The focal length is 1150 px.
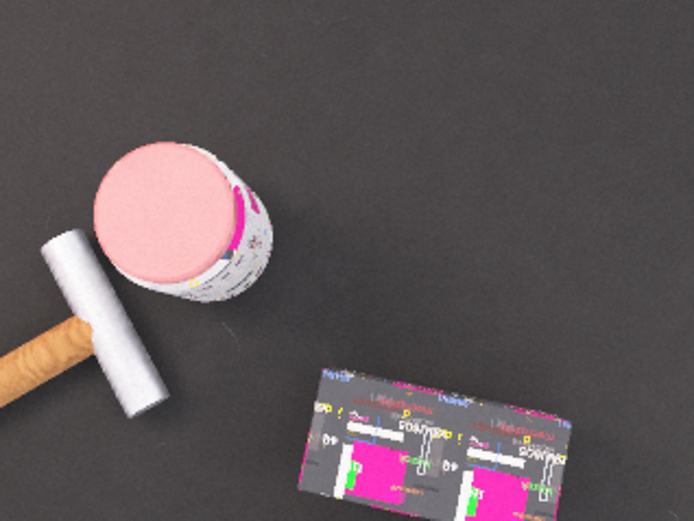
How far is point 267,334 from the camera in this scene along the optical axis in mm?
677

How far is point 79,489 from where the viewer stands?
0.677 m

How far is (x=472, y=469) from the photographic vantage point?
586 mm

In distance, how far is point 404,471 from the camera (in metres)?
0.588

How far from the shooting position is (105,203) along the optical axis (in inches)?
21.97

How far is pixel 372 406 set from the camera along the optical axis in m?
0.592

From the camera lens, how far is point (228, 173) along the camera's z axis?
574 mm

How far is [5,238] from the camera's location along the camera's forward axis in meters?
0.693

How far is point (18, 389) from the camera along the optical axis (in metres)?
0.663
